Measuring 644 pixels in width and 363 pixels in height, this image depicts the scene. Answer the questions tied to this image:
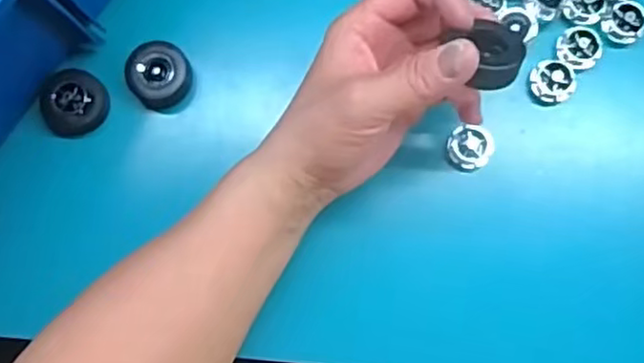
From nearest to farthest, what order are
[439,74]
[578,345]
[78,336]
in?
[439,74], [78,336], [578,345]

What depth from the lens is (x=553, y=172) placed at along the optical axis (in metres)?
0.390

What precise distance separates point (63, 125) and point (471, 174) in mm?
249

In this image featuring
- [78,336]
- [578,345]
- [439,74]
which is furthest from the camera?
[578,345]

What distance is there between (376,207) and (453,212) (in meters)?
0.046

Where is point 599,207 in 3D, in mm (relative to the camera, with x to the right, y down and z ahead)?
(164, 16, 389)

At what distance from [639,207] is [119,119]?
340 millimetres

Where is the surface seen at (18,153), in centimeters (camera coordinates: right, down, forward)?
(-19.4, -1.8, 42.1)

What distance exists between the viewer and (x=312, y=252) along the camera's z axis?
0.380 m

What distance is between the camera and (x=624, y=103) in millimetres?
402

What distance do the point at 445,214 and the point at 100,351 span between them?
20.5 cm

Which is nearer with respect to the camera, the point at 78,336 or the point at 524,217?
the point at 78,336

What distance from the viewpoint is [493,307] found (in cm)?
38.4

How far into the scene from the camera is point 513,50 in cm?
31.1

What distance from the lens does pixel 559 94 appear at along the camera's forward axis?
15.43 inches

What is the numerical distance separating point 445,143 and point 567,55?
9.0cm

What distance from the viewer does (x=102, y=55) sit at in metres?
0.425

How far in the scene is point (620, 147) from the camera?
397 mm

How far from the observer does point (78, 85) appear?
401 millimetres

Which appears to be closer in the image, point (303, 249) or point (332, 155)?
point (332, 155)

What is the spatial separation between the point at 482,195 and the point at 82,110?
24.6 centimetres

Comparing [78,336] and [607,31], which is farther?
[607,31]

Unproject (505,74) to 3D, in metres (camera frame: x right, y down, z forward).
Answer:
(0.085, -0.049, 0.305)
